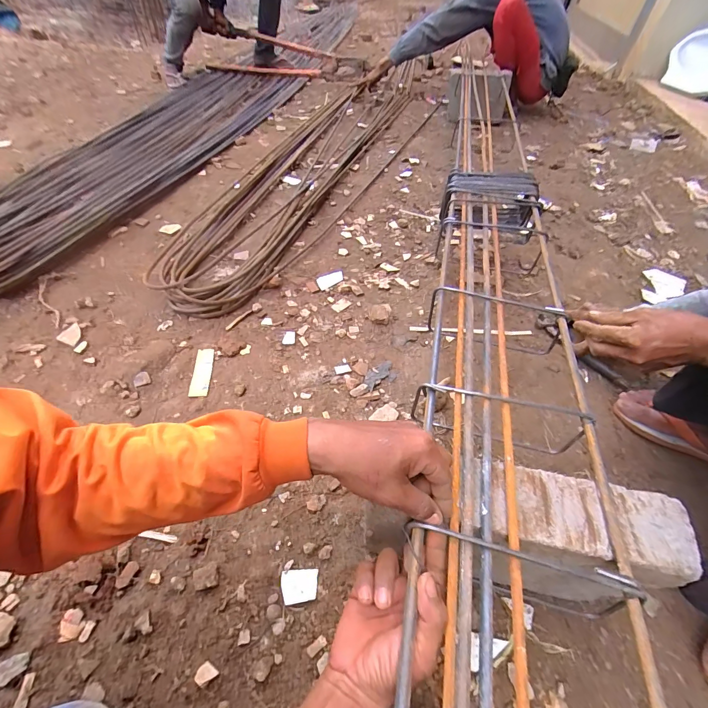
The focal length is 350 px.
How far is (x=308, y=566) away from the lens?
479 mm

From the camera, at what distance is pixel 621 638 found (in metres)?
0.428

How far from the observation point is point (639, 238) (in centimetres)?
103.9

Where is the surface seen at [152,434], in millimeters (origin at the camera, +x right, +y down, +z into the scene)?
(-171, 69, 296)

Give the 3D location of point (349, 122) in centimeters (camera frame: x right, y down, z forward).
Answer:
(-1.9, -104.9, 158.4)

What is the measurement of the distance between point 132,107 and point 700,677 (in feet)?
7.562

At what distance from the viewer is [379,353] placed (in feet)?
2.384

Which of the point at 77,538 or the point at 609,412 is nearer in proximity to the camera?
the point at 77,538

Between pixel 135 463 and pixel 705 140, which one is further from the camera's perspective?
pixel 705 140

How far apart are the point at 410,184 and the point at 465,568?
1236mm

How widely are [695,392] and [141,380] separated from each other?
2.898ft

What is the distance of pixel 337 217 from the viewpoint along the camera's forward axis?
1.068 metres

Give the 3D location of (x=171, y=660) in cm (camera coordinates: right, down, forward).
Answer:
(-21.5, 36.1, 41.1)

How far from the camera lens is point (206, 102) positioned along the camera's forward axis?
5.192 feet

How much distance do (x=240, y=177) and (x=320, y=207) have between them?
1.131 feet

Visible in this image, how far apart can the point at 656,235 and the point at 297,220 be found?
1.071 meters

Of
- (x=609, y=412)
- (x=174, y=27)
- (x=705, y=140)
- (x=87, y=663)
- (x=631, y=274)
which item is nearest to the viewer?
(x=87, y=663)

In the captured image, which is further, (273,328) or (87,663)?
(273,328)

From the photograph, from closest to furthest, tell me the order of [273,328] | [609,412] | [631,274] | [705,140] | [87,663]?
[87,663] < [609,412] < [273,328] < [631,274] < [705,140]

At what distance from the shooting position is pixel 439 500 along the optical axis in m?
0.319

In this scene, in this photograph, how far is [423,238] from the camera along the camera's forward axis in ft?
3.392

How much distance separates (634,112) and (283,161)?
191.7 cm

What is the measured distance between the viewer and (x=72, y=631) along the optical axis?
1.397ft
